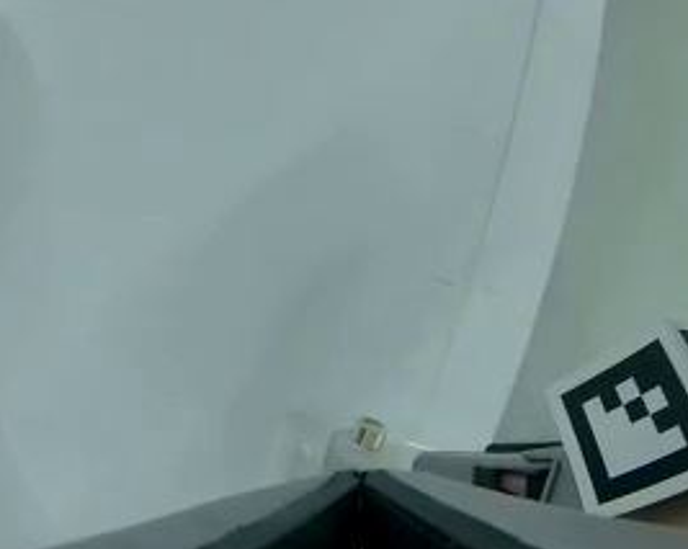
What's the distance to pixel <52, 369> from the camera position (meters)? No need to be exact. 0.51 meters
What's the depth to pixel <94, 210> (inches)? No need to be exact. 20 inches
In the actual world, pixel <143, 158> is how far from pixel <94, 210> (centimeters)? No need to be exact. 10 centimeters
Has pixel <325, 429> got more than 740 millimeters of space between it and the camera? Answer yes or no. No
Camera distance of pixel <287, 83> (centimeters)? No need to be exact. 47 centimeters
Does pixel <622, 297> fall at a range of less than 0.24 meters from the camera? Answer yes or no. No
